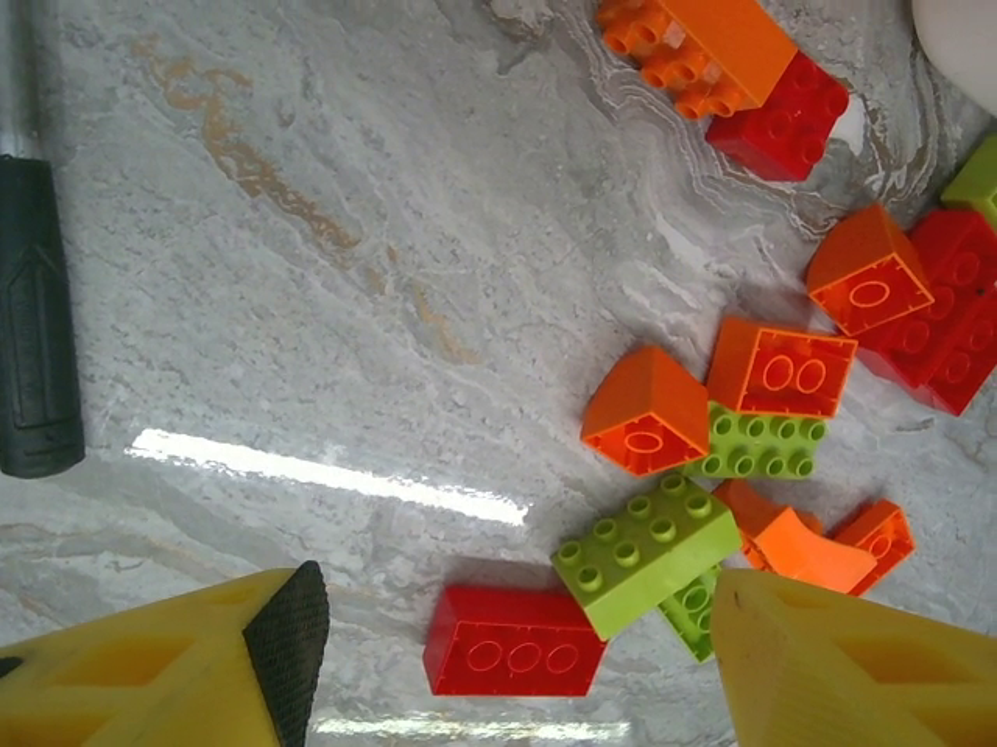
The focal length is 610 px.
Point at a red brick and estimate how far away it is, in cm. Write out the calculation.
Position in the image: (514, 641)
Endpoints: (427, 640), (600, 640)
Apparent size = 600 - 427 = 173 px
True size: about 6.5 cm
Depth = focal length * true size / apparent size = 610 * 6.5 / 173 = 22.9 cm
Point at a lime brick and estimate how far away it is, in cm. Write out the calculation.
Position in the image: (647, 551)
Endpoints: (575, 598), (719, 500)
Apparent size = sqrt((719 - 575)^2 + (598 - 500)^2) = 174 px
True size: about 6.4 cm
Depth = focal length * true size / apparent size = 610 * 6.4 / 174 = 22.4 cm
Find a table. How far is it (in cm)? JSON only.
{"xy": [313, 312], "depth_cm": 18.2}
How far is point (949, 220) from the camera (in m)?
0.23
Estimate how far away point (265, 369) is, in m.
0.18
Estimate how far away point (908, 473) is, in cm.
29.4
